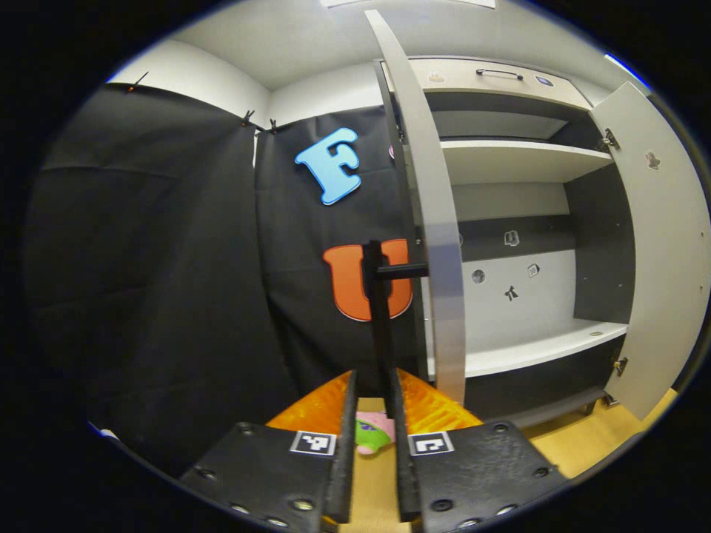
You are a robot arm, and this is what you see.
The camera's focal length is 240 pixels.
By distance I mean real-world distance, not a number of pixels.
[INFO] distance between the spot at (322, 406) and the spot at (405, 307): 27.2in
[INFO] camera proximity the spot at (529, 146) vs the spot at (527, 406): The spot at (529, 146)
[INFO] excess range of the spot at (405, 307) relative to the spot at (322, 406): 26.1in
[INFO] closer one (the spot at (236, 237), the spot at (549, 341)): The spot at (549, 341)
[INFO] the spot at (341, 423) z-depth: 3.0in
